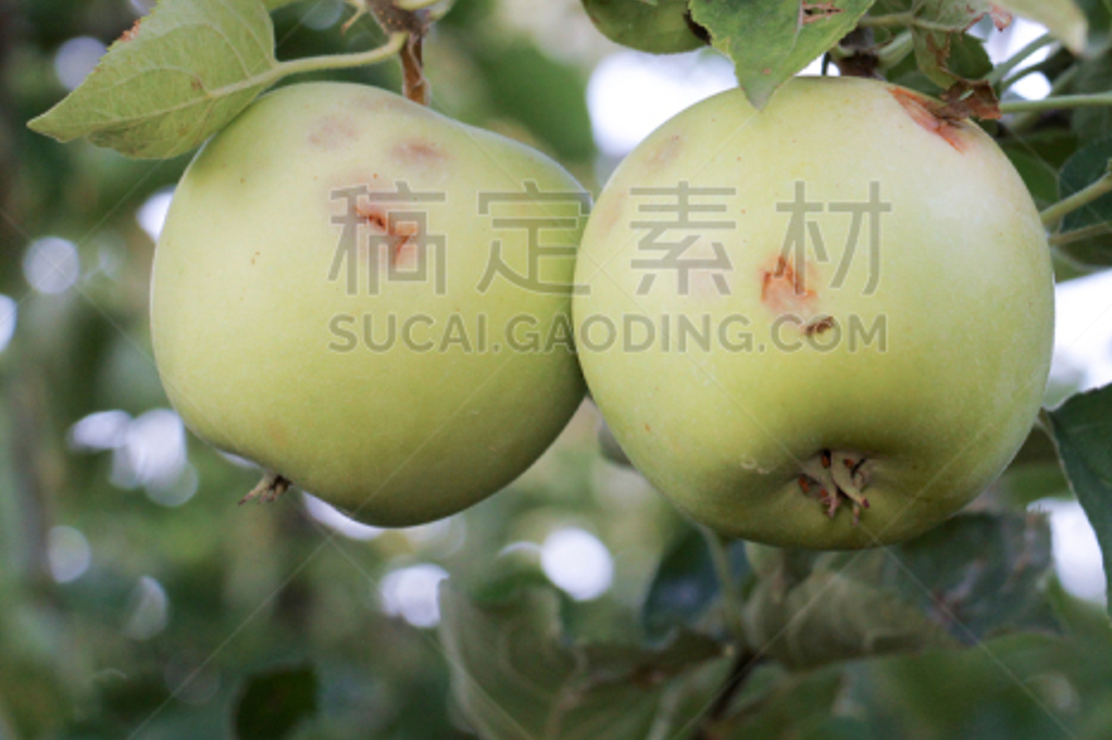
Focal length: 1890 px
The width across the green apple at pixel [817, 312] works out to 7 centimetres.
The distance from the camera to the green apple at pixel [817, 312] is 26 centimetres.
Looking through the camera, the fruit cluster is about 27 centimetres away.
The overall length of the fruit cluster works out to 13 centimetres.
